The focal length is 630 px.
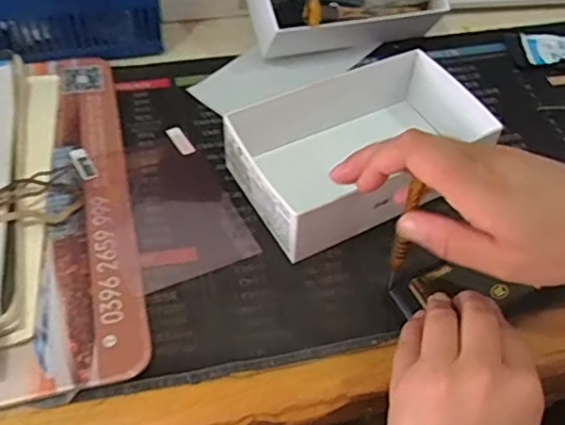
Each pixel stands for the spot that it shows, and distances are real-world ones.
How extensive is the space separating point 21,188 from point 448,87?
31.8 centimetres

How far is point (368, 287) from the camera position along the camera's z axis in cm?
41.6

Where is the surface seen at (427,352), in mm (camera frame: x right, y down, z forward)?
(77, 74, 328)

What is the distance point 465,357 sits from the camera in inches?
12.23

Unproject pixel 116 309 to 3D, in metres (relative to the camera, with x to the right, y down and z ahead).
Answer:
(-0.102, 0.060, 0.392)

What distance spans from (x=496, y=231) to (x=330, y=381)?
0.468ft

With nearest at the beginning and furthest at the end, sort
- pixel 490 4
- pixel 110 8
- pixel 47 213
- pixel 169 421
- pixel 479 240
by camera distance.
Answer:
pixel 479 240 → pixel 169 421 → pixel 47 213 → pixel 110 8 → pixel 490 4

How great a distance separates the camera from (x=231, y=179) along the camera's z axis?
466 millimetres

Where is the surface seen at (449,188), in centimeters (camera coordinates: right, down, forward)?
(8.2, -1.2, 30.4)

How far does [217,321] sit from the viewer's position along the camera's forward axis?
0.397m

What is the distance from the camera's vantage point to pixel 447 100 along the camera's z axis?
0.481 m

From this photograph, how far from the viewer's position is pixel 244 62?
0.546 meters

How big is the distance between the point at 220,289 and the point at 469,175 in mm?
187

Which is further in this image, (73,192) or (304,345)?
(73,192)

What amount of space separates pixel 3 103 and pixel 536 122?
42.5 centimetres

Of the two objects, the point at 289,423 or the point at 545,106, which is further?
the point at 545,106

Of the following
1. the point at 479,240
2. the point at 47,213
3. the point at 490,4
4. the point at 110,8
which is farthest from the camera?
the point at 490,4

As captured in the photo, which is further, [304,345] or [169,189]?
[169,189]

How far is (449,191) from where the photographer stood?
0.304m

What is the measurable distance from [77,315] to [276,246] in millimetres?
133

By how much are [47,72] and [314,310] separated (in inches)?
12.07

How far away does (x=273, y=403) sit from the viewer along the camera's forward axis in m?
0.372

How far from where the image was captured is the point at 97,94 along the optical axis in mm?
509
